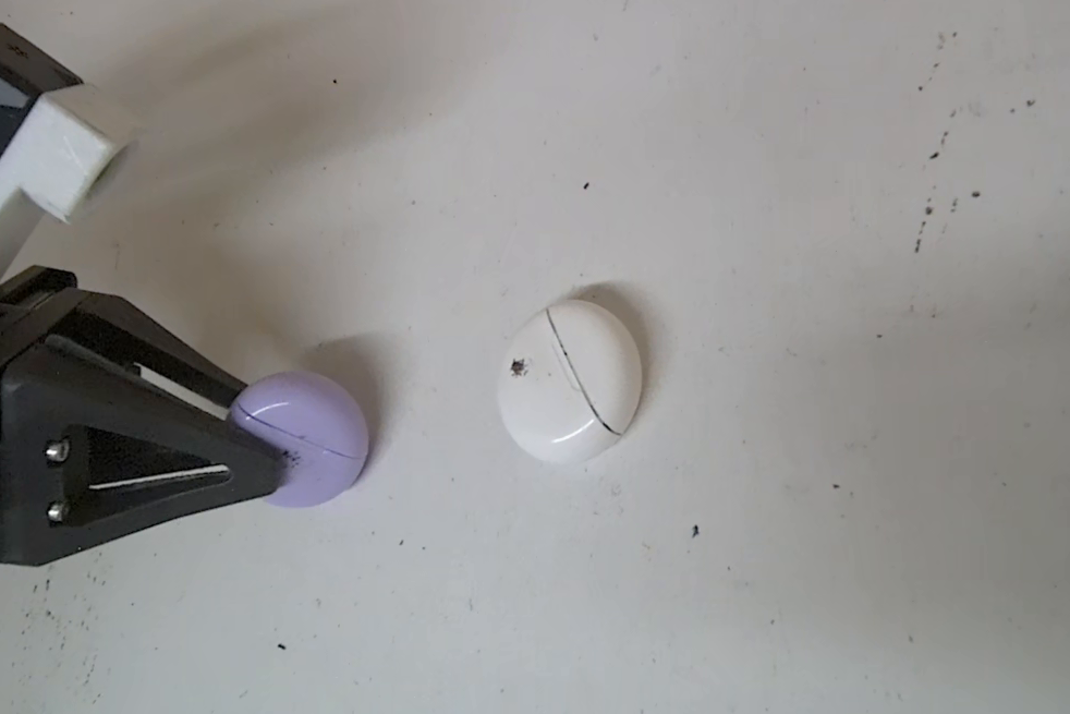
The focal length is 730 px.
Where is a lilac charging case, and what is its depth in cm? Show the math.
Pixel: (295, 408)
Edge pixels: (276, 374), (334, 496)
Size in pixels = sqrt((334 - 276)**2 + (496 - 374)**2) = 135 px
True size ~ 4.7 cm
Distance from the camera = focal length * true size / size in pixels = 730 * 4.7 / 135 = 25.4 cm
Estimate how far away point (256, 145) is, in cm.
36.6
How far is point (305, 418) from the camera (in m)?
0.263
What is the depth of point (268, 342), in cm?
32.8
